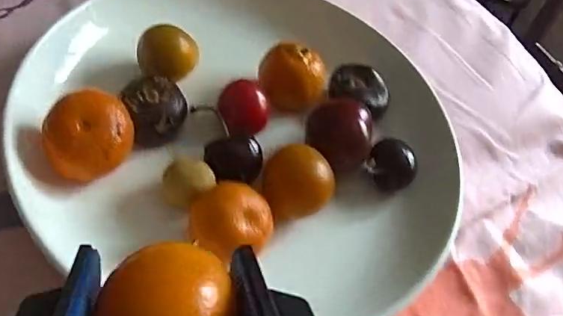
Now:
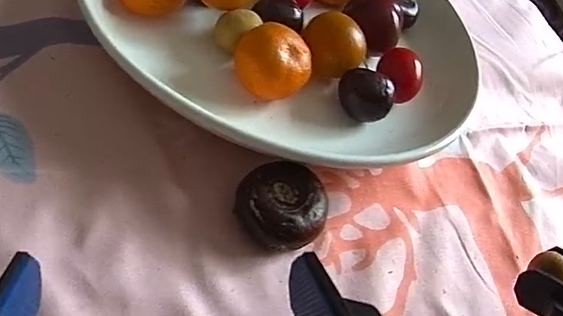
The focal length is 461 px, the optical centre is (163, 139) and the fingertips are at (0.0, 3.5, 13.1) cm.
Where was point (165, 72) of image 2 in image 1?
[114, 248]
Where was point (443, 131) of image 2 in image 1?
[429, 258]
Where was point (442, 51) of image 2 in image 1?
[416, 135]
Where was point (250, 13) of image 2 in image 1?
[202, 165]
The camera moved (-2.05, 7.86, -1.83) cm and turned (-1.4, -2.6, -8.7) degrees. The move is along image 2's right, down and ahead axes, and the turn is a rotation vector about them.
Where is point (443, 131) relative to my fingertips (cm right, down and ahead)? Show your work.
Match in image 1: (429, 258)
Lens distortion: too large to triangulate
Depth ≈ 20.3 cm
Right of the camera ≈ 14.3 cm
Down from the camera ≈ -0.4 cm
From the fingertips = (right, down, depth) - fingertips = (14.3, -0.4, 20.3) - (0.0, 3.5, 13.1) = (14.3, -3.9, 7.2) cm
Between the fingers? no
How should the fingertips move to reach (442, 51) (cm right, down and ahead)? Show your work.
Match in image 1: (416, 135)
Lens distortion: too large to triangulate
Depth ≈ 26.1 cm
Right of the camera ≈ 18.5 cm
Down from the camera ≈ -5.9 cm
From the fingertips = (right, down, depth) - fingertips = (18.5, -5.9, 26.1) - (0.0, 3.5, 13.1) = (18.5, -9.4, 13.0) cm
Between the fingers? no
